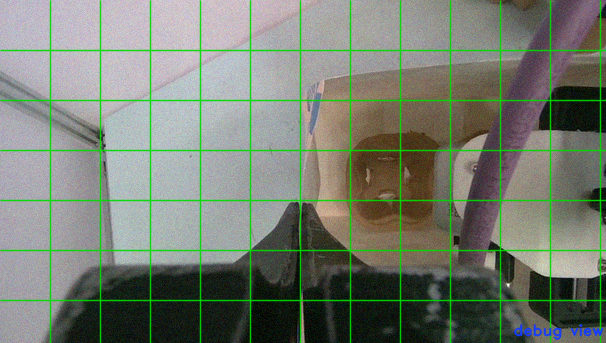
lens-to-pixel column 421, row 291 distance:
32 mm
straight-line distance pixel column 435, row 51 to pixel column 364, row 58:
115 mm
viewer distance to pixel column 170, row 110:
615 mm
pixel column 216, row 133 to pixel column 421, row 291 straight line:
563 mm
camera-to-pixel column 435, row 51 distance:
502 mm
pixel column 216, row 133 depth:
561 mm
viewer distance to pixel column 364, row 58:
535 mm
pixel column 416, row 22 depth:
535 mm
